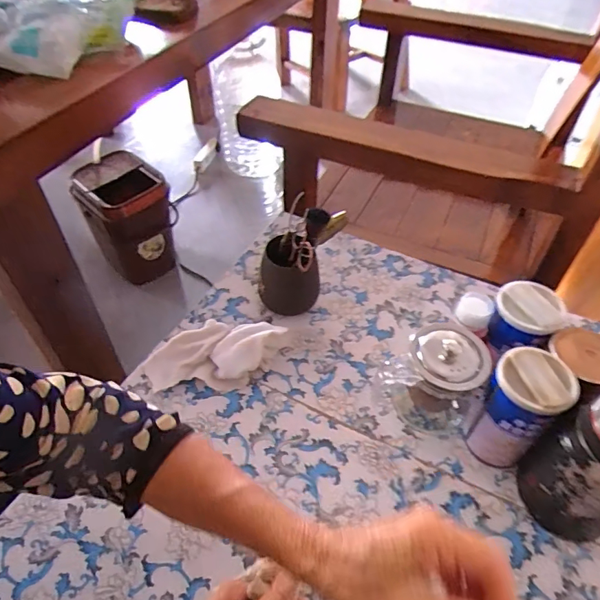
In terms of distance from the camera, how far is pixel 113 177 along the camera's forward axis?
1289 mm

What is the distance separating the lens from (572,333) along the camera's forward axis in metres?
0.455

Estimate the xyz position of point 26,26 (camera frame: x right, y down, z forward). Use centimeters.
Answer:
(-39.5, -39.5, 67.8)

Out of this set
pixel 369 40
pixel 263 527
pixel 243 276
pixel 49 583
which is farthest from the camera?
pixel 369 40

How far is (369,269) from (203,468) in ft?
1.403

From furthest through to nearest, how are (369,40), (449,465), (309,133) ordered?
(369,40) → (309,133) → (449,465)

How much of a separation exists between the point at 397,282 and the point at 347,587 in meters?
0.459

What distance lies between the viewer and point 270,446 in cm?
49.3

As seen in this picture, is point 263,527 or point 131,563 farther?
point 131,563

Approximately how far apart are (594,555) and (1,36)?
958mm

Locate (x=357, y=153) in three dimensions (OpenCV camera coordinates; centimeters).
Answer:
(9.3, -23.7, 75.6)

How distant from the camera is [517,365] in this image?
42.2cm

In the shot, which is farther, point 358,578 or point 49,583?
point 49,583

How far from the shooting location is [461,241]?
3.025 feet

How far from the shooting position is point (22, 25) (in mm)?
676

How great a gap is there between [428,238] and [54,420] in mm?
777

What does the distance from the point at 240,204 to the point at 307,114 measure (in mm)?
908

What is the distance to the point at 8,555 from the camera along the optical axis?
41.7 centimetres

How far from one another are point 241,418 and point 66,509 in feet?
0.606

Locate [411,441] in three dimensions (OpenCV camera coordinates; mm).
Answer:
(119, 151, 501)

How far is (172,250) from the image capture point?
1362mm

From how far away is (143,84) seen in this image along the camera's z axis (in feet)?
2.527

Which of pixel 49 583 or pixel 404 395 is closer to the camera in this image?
pixel 49 583
